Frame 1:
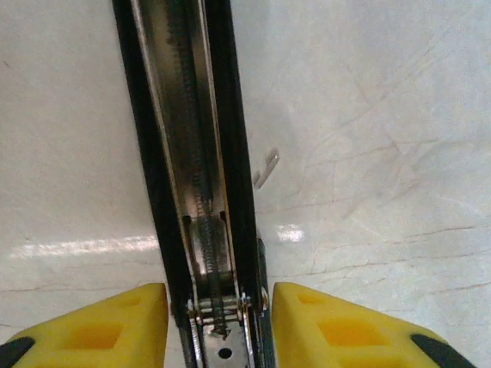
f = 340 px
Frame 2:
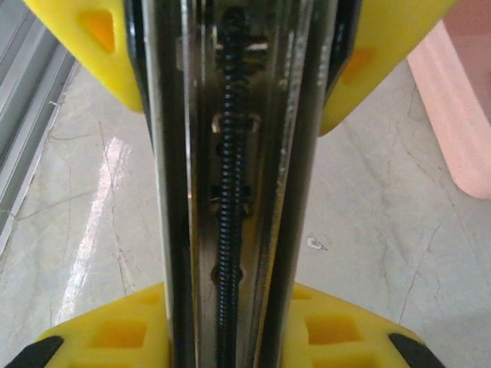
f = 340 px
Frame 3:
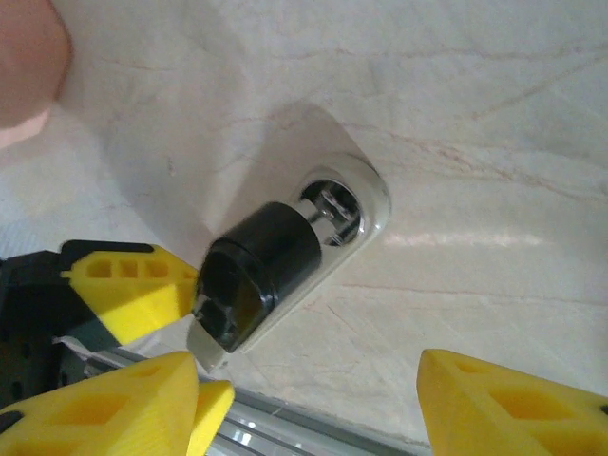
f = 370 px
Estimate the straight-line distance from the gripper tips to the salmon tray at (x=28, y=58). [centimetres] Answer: 21.5 cm
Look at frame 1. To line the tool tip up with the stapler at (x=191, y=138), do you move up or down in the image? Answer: Up
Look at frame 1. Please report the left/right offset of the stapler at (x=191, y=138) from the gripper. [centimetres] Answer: Left 0.6 cm
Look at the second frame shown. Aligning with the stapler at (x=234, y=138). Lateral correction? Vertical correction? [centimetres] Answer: Right 0.2 cm, then up 5.6 cm
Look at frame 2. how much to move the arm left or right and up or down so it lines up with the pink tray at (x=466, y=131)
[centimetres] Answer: Right 12.7 cm, then up 1.7 cm
